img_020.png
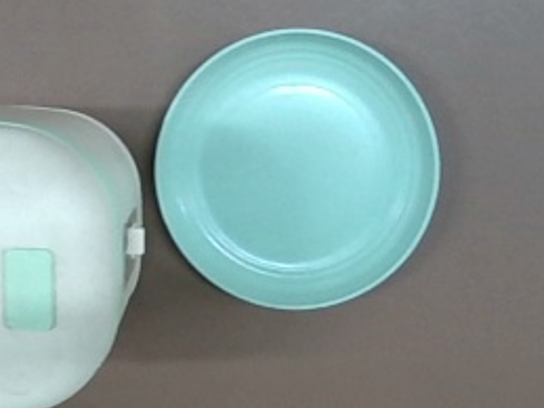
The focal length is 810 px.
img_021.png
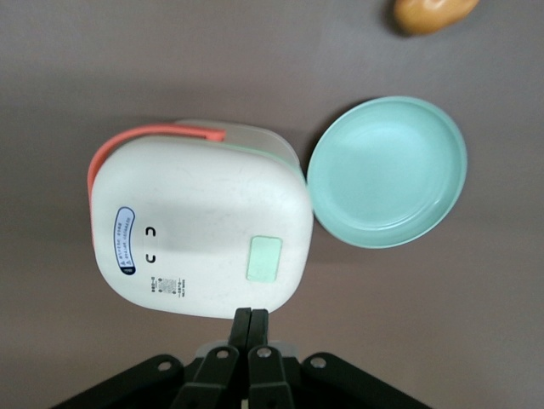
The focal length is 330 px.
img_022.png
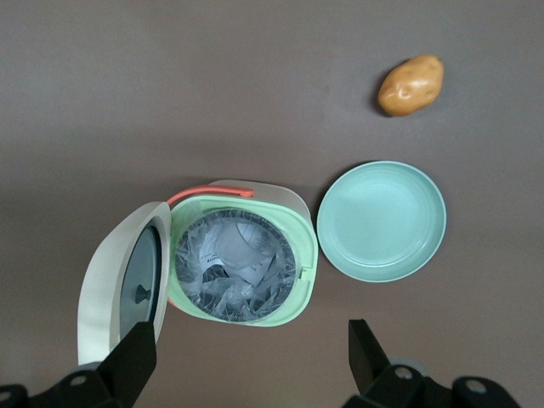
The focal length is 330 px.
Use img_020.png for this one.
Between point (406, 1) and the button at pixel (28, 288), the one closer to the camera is the button at pixel (28, 288).
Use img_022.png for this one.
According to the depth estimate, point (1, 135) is 540 mm from the camera.
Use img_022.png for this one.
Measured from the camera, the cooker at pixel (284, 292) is 370 mm away.
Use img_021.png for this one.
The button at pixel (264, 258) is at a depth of 270 mm.
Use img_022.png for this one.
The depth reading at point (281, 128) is 507 mm.
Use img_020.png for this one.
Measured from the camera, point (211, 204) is 587 mm away.
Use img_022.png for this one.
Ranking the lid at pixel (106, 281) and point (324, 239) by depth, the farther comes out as point (324, 239).
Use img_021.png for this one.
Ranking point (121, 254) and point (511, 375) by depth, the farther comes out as point (511, 375).
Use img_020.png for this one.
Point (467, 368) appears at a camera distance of 619 mm.
